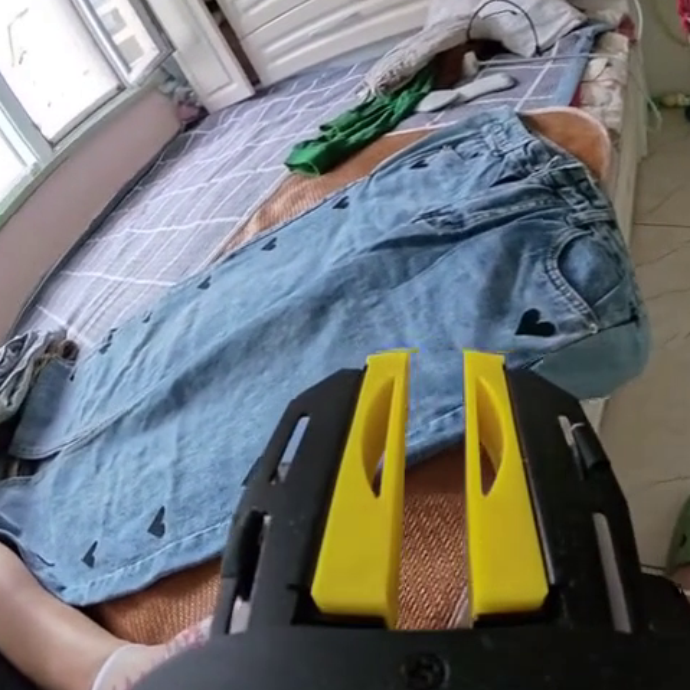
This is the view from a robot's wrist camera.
Is point [228, 39] nearer to the point the photo was taken from than point [173, 429]? Yes or no? no
I need to know which is nearer the camera, point [529, 45] or point [676, 111]. point [529, 45]
How far off is point [186, 287] from whoever took this picture (mm)? Number only. 789
Give me the range from the camera to point [274, 372]. Answer in mm. Number only. 474
Work out how far point [231, 149] is from the camera's viewpoint. Answer in mm. Number only. 1448
Measure the straight-line distance from point [186, 287] to point [274, 372]. Answer in mm. Number only. 418
how far away is point [231, 149] from point [173, 429]
Answer in mm. Number only. 1271
